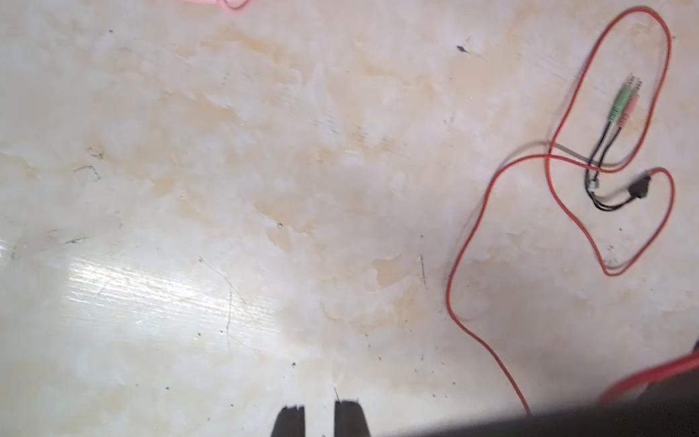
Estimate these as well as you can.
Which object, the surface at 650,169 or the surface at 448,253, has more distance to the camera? the surface at 650,169
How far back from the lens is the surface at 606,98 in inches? 18.8 in
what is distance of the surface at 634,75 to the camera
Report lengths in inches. 19.1 in
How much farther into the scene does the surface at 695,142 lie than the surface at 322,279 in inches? 6.8 in
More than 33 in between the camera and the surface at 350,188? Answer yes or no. no
